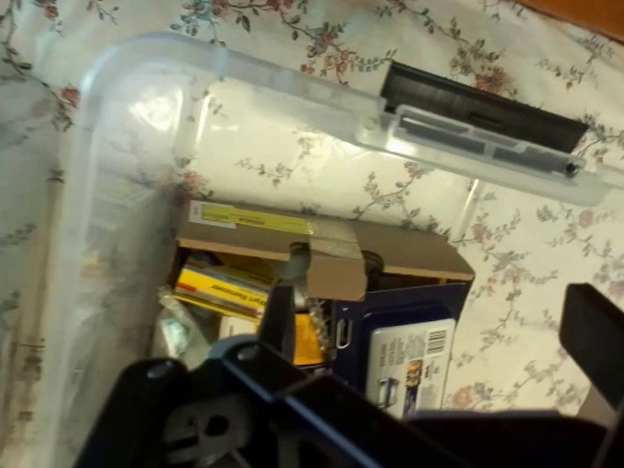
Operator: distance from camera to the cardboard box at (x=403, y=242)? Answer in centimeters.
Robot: Close to 50.7 centimeters.
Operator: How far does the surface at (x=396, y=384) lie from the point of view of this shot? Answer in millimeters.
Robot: I'd say 471 millimeters.
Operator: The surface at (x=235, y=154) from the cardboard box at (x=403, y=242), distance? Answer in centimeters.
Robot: That's roughly 18.9 centimeters.
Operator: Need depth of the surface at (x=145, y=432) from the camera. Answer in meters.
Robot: That's 0.092 meters.
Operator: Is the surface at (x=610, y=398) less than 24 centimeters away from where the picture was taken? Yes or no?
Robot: Yes.
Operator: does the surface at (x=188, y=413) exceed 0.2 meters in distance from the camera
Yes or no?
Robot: No.
